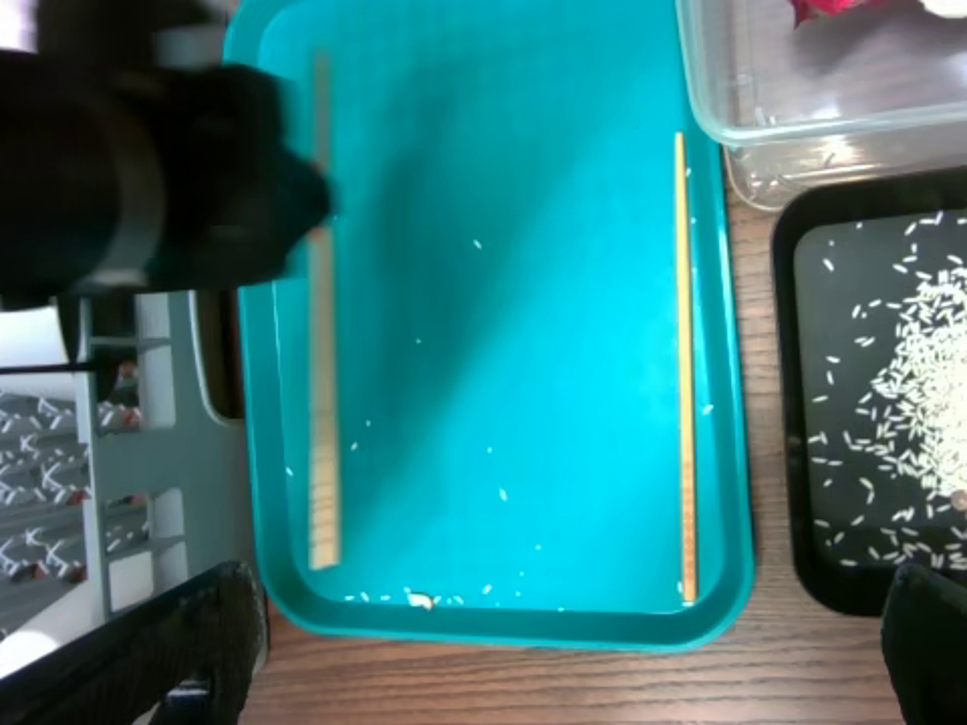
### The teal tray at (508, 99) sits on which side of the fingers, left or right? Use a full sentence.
The lateral correction needed for the teal tray at (508, 99) is to the left.

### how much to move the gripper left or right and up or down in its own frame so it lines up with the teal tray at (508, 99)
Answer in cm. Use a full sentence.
The in-plane displacement from the gripper axis to the teal tray at (508, 99) amounts to 3.6 cm to the left and 5.2 cm up.

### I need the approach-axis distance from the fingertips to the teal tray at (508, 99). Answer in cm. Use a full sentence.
The fingertips would come level with the teal tray at (508, 99) after a forward move of 32.3 cm.

